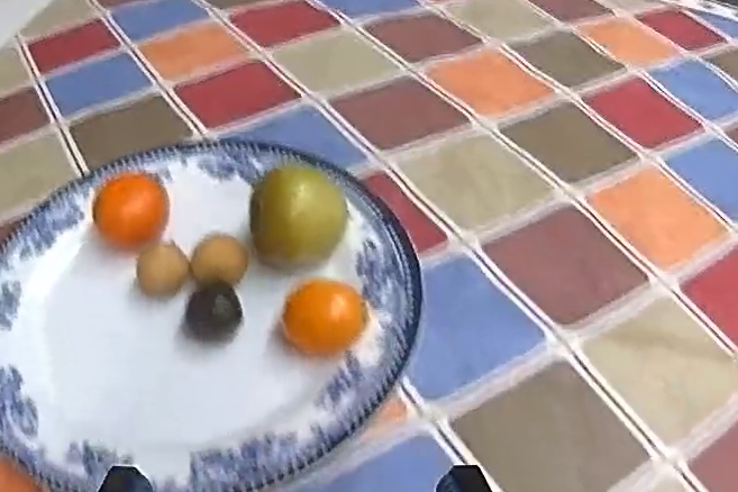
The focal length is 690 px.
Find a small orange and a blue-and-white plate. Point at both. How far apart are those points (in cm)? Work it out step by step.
Small orange: pixel (324, 316), depth ≈ 28.8 cm
Blue-and-white plate: pixel (87, 376), depth ≈ 30.3 cm
Difference across the image ≈ 11.0 cm
Depth difference = 30.3 − 28.8 = 1.5 cm
Distance = √(difference across the image² + depth difference²) = √(11.0² + 1.5²) = 11.1 cm
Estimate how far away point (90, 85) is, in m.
0.472
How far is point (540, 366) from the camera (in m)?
0.296
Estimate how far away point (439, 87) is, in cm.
44.0
